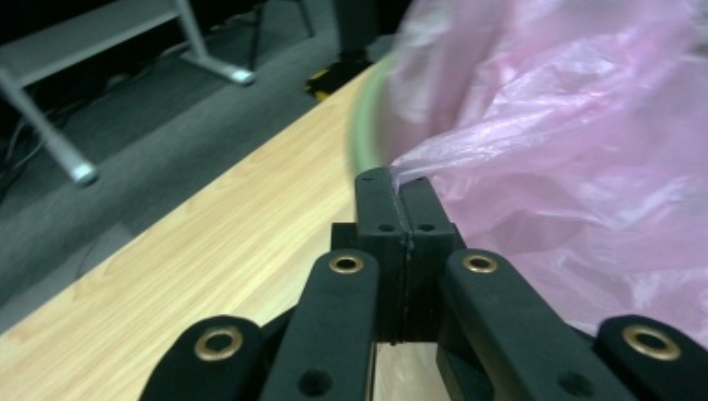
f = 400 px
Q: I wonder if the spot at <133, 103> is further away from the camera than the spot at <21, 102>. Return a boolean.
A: True
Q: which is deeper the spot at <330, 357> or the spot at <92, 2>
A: The spot at <92, 2>
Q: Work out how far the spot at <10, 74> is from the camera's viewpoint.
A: 1.43 m
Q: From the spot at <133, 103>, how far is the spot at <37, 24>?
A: 0.43 m
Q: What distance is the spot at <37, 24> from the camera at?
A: 1.55 m
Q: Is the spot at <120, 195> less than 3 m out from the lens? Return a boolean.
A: True
